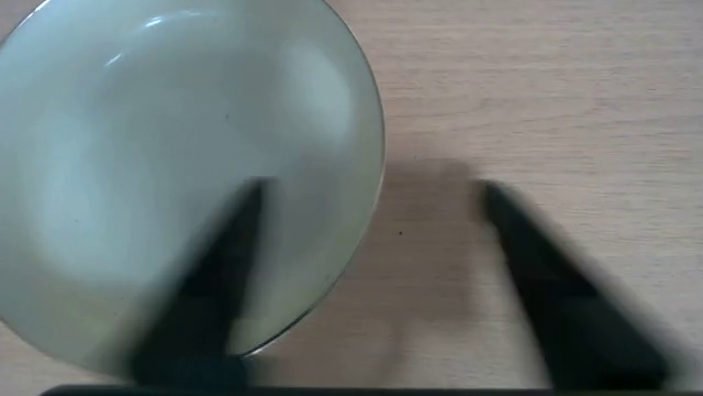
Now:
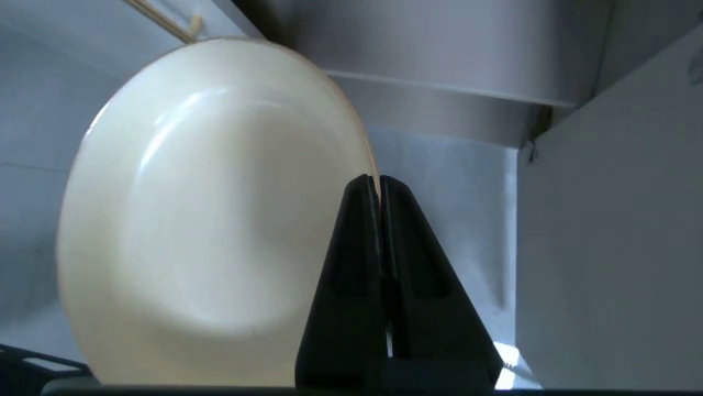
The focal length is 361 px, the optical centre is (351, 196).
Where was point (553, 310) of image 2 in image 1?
out of view
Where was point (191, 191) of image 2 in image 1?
out of view
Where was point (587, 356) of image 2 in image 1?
out of view
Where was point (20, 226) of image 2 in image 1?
out of view
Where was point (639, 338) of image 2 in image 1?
out of view
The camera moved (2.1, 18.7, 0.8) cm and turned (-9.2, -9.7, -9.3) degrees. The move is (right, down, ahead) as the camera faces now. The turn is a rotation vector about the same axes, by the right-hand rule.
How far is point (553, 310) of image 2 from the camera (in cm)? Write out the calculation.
In image 1: out of view, so can't triangulate
Depth by eye ≈ 47.7 cm
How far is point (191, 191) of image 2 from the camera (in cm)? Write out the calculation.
In image 1: out of view, so can't triangulate
Depth by eye ≈ 17.4 cm
